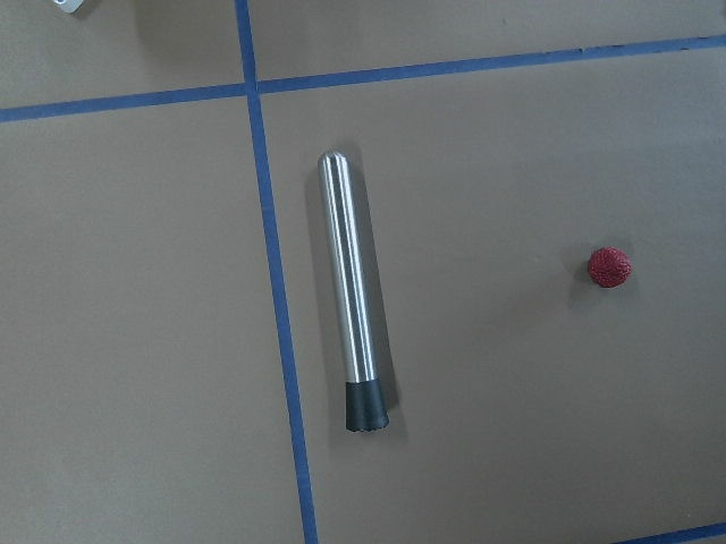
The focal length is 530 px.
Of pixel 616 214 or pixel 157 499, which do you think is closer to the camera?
pixel 157 499

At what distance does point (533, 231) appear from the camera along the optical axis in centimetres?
42.1

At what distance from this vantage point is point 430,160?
0.416 m

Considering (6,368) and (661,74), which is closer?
(6,368)

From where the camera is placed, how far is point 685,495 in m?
0.423

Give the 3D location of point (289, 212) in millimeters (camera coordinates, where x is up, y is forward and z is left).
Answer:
(48, 407, 57)

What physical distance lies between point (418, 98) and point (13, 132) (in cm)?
30.8

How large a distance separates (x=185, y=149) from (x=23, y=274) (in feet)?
0.499

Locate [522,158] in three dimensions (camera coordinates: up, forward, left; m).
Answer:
(0.094, 0.422, -0.127)

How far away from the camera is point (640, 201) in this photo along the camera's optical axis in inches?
16.84

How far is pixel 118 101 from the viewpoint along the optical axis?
399 millimetres

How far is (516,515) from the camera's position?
413mm

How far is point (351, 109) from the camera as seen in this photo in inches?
16.25

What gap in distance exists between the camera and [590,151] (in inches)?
16.77

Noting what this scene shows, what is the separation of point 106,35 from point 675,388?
0.526m

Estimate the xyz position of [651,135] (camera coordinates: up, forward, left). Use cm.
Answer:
(11.4, 43.0, -23.5)

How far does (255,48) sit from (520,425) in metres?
0.360

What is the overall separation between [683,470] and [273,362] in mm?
340

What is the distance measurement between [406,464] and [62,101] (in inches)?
14.98

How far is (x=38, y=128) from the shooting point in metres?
0.395
